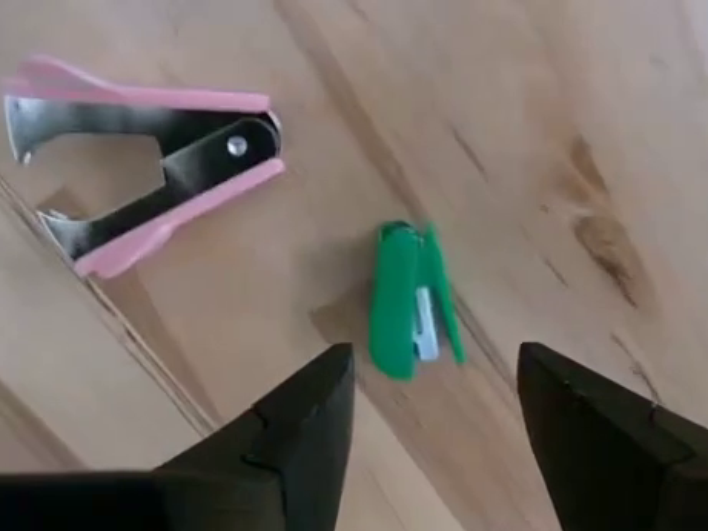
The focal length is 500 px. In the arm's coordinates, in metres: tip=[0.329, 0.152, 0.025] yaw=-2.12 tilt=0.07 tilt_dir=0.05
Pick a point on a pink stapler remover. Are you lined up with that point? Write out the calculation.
Pink stapler remover: at (214, 129)
Where the gripper would land: (442, 328)
Offset right in the image ≈ -0.053 m
Offset up in the image ≈ 0.048 m
Image right, in the arm's axes = (cos(yaw), sin(yaw)) = (cos(-2.12), sin(-2.12)) = (-0.522, -0.853)
Image up, in the arm's axes = (-sin(yaw), cos(yaw)) = (0.853, -0.522)
Move = offset right * image right + offset up * image up = -0.053 * (-0.522, -0.853) + 0.048 * (0.853, -0.522) = (0.069, 0.020) m
Goal = tip + move = (0.329, 0.152) + (0.069, 0.020) = (0.398, 0.172) m
Distance to move = sqrt(0.069^2 + 0.020^2) = 0.072 m
Lined up (within 0.02 m)? 0.072 >= 0.02, so no
